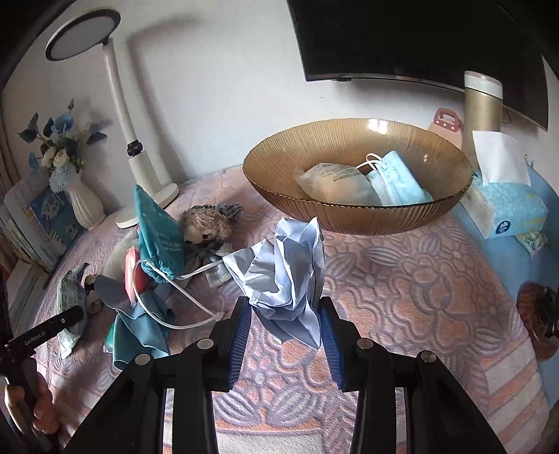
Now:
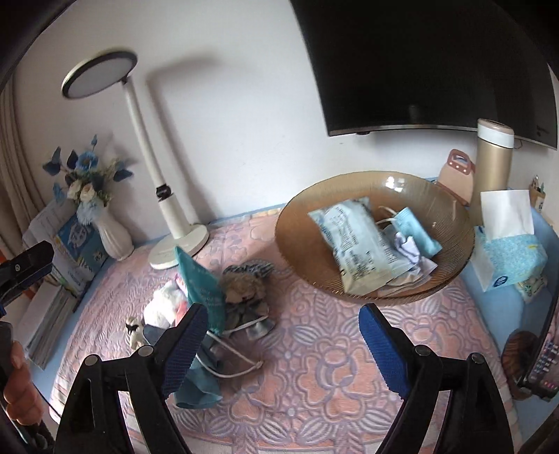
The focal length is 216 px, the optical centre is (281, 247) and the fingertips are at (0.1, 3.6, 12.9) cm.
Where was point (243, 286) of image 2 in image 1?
[203, 221]
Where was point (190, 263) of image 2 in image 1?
[149, 203]
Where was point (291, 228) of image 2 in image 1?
[263, 164]
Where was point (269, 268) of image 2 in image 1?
[236, 207]
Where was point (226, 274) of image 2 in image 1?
[187, 212]
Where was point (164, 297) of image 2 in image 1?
[122, 247]
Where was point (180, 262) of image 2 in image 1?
[138, 202]
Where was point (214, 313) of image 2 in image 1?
[172, 258]
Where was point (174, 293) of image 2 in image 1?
[132, 242]
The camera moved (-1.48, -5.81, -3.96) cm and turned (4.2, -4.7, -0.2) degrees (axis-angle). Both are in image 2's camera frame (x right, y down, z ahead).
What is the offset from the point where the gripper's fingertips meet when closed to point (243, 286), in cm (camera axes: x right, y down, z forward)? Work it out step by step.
Same point in image 1: (203, 221)
Lens distortion: small
Without the rotation = (203, 221) rotated by (-4.2, 4.7, 0.2) degrees = (223, 237)
Shift in y = 237 - 286 = -49 px
Pixels from centre = 237 - 247 = -10 px
Depth = (focal length × move down - pixels from centre × move ahead) / shift = (216 × (-5.81) - (-10) × (-3.96)) / (-49) = (-1254.96 - 39.6) / (-49) = -1294.56 / (-49) = 26.4 cm
Right of the camera ≈ -4.8 cm
Down from the camera ≈ 4.9 cm
Offset = (right, down, depth) - fingertips = (-4.8, 4.9, 26.4) - (0.1, 3.6, 12.9) = (-4.9, 1.3, 13.5) cm
Between the fingers? no
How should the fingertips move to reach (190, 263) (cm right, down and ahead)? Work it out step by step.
Same point in image 1: (149, 203)
Lens distortion: too large to triangulate
Estimated depth ≈ 26.9 cm
Right of the camera ≈ -12.2 cm
Down from the camera ≈ 2.0 cm
Offset = (right, down, depth) - fingertips = (-12.2, 2.0, 26.9) - (0.1, 3.6, 12.9) = (-12.3, -1.6, 14.0) cm
Between the fingers? no
